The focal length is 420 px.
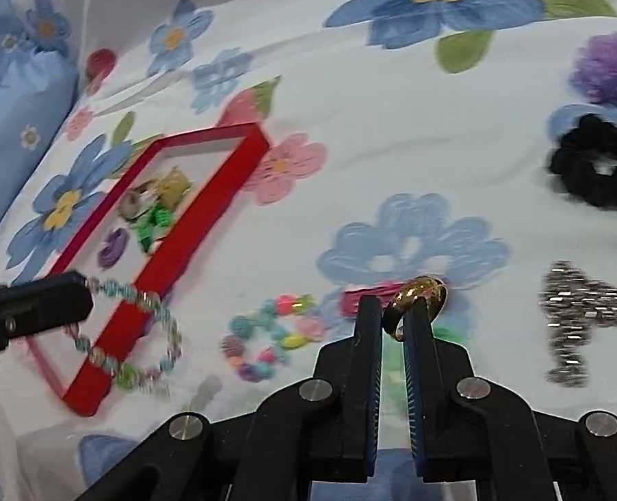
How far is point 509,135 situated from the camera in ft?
0.80

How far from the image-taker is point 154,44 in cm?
62.7

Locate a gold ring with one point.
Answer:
(418, 289)

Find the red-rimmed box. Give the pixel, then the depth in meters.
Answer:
(215,200), 0.342 meters

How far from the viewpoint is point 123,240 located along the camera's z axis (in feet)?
1.37

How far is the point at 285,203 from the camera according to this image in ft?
1.03

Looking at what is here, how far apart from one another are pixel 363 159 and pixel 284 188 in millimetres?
68

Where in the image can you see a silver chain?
(583, 316)

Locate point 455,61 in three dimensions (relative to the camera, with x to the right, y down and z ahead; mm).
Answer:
(121, -160, 314)

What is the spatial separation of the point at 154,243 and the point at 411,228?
0.22 m

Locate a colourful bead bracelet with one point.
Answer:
(272,337)

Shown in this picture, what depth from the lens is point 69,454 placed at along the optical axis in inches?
8.65

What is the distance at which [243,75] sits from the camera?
50.1 centimetres

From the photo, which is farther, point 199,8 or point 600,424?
point 199,8

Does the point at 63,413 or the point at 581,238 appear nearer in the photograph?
the point at 581,238

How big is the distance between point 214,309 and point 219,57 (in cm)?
40.8

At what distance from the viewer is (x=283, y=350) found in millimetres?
233

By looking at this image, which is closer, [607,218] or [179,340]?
[607,218]

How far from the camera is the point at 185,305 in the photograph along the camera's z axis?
0.975 feet

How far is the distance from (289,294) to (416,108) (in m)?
0.17

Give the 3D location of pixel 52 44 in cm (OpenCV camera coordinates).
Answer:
(-59.9, -42.1, 73.2)
